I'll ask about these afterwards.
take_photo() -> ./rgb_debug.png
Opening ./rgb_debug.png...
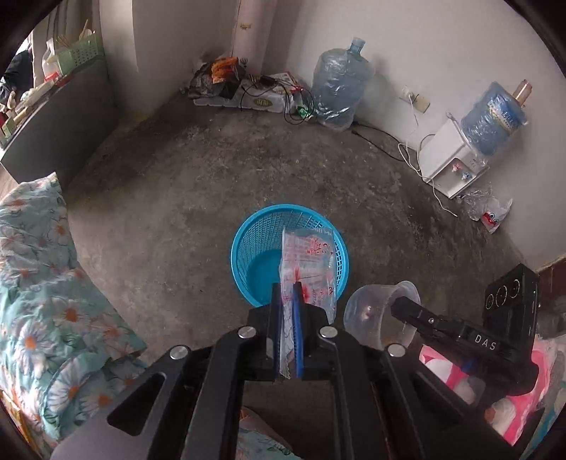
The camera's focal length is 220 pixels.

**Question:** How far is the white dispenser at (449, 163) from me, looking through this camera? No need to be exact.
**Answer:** 0.84 meters

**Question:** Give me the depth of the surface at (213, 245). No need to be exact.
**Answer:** 0.65 meters

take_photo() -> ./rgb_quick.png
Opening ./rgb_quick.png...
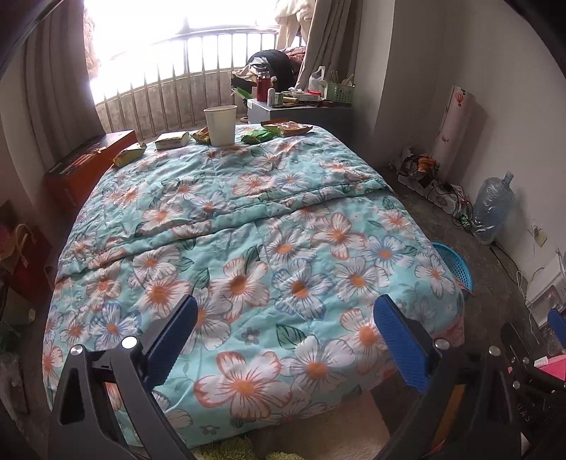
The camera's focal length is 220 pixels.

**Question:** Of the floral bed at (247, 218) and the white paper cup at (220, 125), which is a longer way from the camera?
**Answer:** The white paper cup

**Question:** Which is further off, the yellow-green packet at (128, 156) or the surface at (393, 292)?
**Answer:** The yellow-green packet at (128, 156)

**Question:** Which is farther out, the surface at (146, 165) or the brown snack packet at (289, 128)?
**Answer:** The brown snack packet at (289, 128)

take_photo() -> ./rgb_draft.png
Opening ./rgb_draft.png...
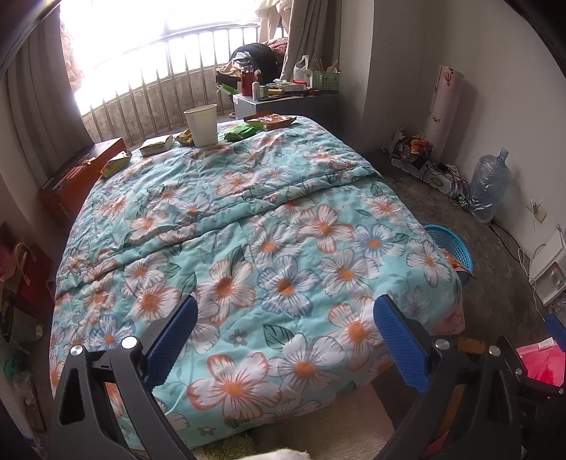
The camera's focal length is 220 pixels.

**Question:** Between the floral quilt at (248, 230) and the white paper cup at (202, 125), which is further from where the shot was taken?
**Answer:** The white paper cup

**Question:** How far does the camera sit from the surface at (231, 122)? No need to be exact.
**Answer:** 0.51 meters

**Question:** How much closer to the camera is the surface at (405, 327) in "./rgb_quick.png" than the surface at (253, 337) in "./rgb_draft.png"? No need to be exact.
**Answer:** 0.11 meters

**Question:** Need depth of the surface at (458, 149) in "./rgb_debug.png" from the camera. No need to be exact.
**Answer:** 0.74 meters

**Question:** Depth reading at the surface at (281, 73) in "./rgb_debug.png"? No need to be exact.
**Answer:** 0.93 meters

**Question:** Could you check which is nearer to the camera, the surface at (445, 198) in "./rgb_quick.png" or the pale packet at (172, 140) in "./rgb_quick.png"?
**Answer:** The pale packet at (172, 140) in "./rgb_quick.png"

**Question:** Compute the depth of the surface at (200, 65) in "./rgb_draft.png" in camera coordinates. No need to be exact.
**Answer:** 1.51 meters

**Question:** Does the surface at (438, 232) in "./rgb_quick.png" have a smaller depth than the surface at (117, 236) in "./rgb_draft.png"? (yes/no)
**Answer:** No

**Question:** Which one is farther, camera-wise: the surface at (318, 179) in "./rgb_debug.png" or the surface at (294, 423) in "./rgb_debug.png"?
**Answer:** The surface at (318, 179) in "./rgb_debug.png"

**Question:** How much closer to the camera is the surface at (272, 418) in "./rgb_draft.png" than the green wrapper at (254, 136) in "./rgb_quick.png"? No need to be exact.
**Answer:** 0.29 meters

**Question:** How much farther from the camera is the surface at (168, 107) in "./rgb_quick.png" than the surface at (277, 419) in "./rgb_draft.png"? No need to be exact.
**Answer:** 1.51 meters

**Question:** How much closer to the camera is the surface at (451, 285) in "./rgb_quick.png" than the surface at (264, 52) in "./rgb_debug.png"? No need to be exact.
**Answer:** 0.60 meters

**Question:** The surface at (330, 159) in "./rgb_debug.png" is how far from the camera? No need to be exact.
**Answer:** 0.90 meters

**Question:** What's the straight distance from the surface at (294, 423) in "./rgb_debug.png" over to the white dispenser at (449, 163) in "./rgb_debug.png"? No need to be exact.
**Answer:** 1.31 meters

